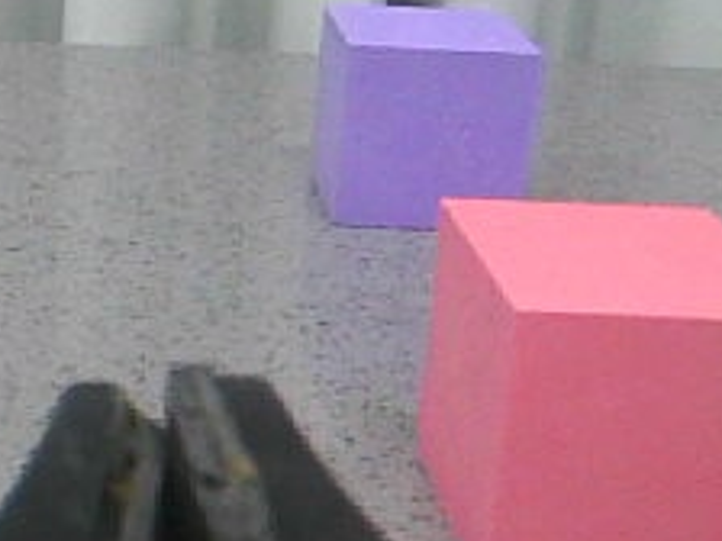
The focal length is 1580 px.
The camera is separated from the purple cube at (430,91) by 49 centimeters.
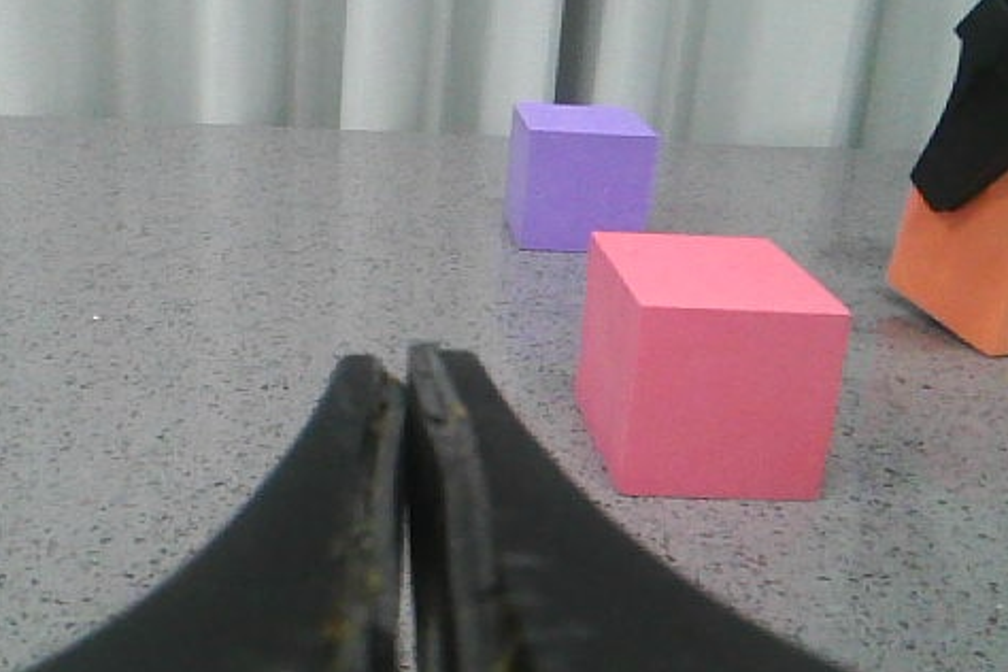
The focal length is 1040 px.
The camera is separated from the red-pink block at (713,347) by 29 centimeters.
